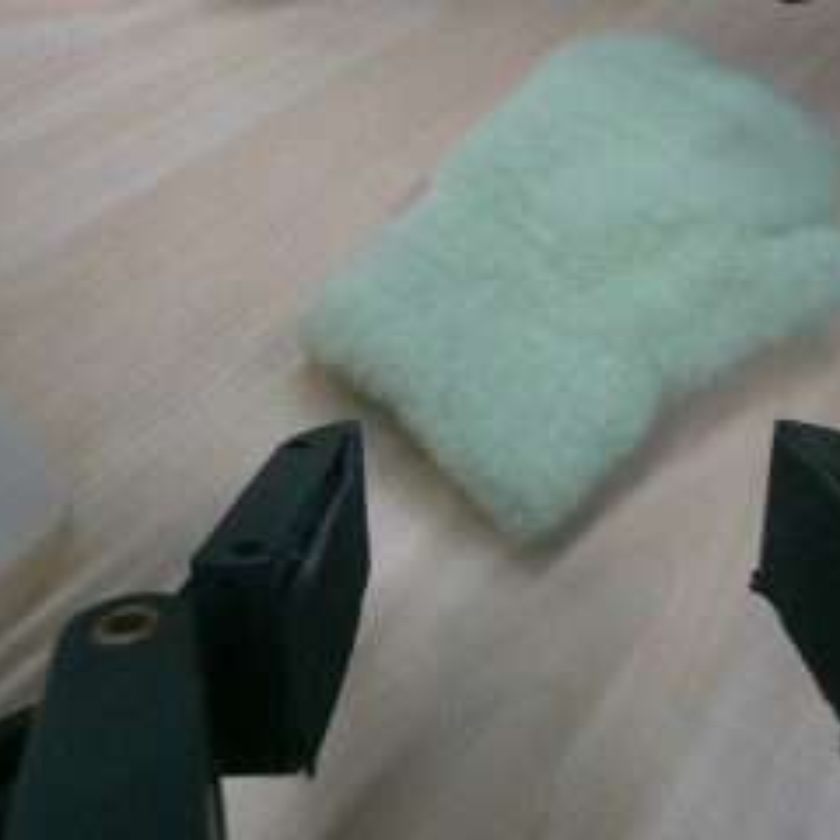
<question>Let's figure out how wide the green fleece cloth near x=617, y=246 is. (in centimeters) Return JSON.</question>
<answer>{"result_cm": 6.3}</answer>
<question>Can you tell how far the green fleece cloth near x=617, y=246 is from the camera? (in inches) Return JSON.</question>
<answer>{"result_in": 5.3}</answer>
